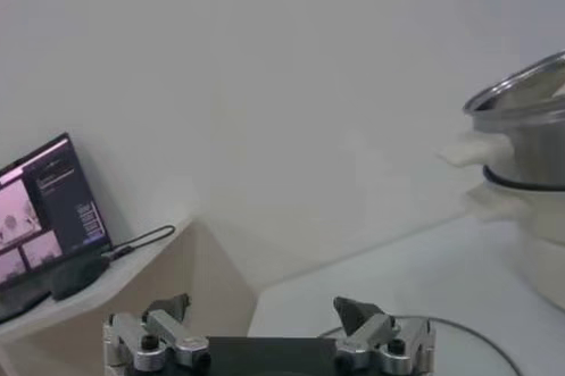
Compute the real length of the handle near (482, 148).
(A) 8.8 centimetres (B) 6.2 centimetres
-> (B) 6.2 centimetres
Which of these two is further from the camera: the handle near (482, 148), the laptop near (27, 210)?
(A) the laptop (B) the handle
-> (A) the laptop
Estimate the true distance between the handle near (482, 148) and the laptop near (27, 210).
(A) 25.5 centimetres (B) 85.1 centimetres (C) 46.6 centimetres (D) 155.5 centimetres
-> (B) 85.1 centimetres
